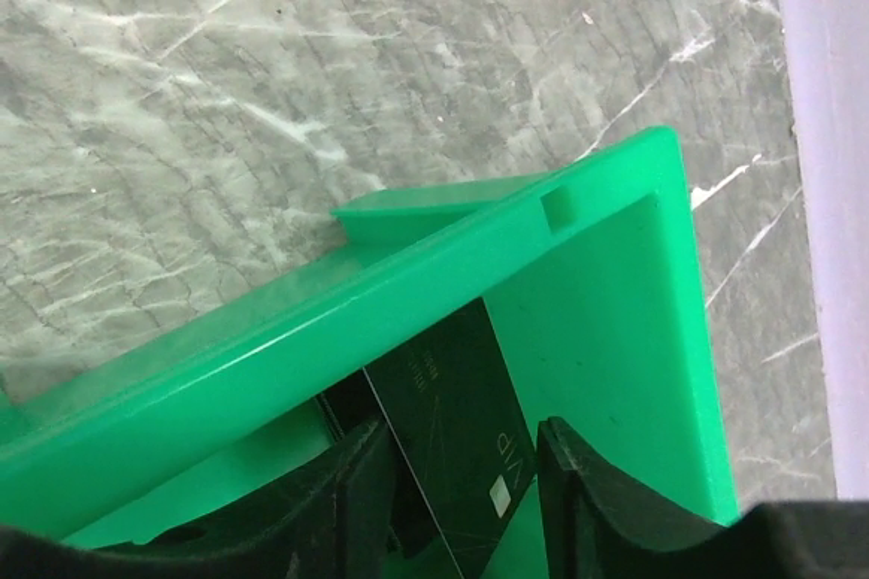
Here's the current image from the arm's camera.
the dark card at column 456, row 426 along-axis offset from the fingertips = 1 centimeter
